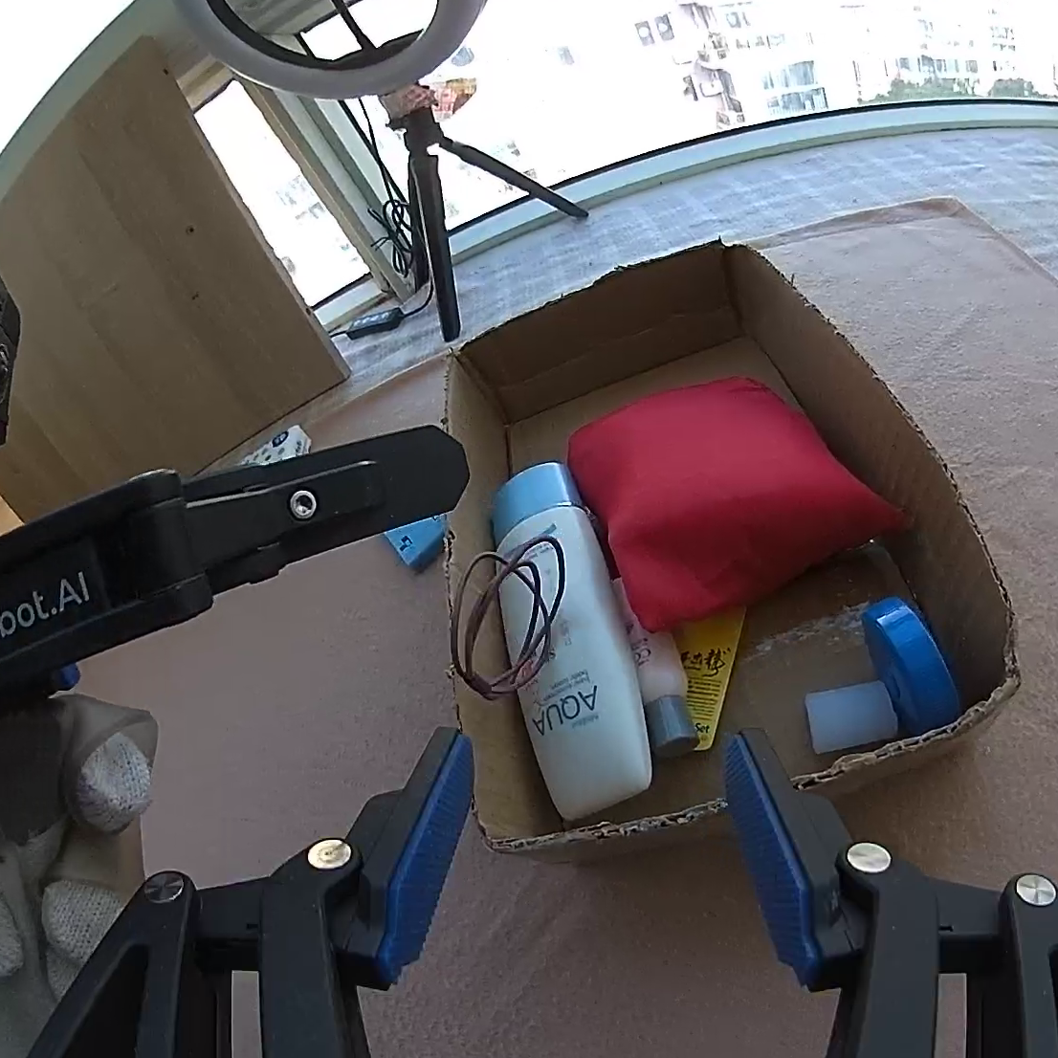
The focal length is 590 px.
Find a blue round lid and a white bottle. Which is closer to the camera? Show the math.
Blue round lid: pixel (538, 489), depth ≈ 23.8 cm
White bottle: pixel (581, 704), depth ≈ 18.4 cm
Comparison: 18.4 < 23.8
Closer: white bottle
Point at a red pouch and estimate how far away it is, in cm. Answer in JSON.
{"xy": [714, 489], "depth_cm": 19.6}
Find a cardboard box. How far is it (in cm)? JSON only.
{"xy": [708, 311], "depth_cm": 29.2}
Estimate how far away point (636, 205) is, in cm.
45.8
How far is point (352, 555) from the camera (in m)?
0.334
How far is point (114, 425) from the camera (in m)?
0.444
